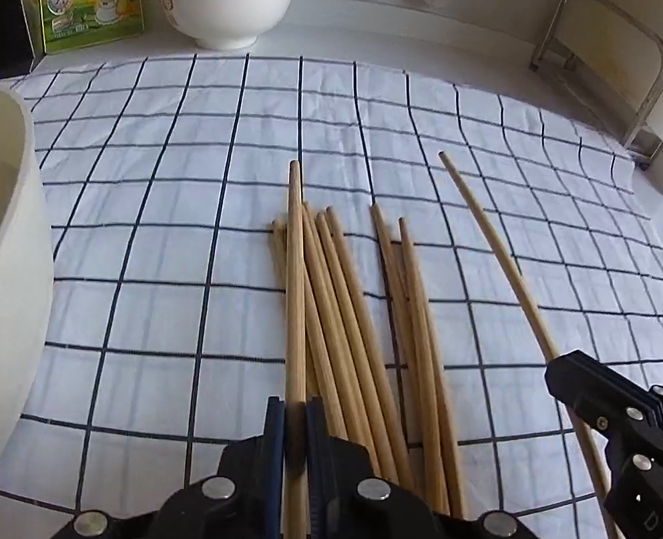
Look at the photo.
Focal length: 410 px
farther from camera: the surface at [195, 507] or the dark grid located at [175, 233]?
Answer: The dark grid located at [175, 233].
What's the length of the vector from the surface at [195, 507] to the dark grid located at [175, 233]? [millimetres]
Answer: Roughly 174 millimetres.
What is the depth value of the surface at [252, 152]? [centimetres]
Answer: Roughly 26.7 centimetres.
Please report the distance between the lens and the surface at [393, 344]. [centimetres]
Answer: Roughly 19.9 centimetres.
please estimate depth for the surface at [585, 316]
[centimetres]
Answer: Roughly 23.5 centimetres.
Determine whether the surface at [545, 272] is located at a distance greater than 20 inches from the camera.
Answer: No.
